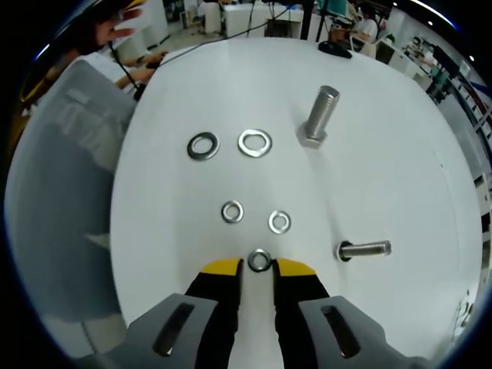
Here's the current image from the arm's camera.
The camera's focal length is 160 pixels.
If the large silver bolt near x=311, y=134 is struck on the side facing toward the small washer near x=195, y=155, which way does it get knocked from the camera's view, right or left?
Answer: Right
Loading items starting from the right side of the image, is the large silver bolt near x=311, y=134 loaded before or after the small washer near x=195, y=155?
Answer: Before
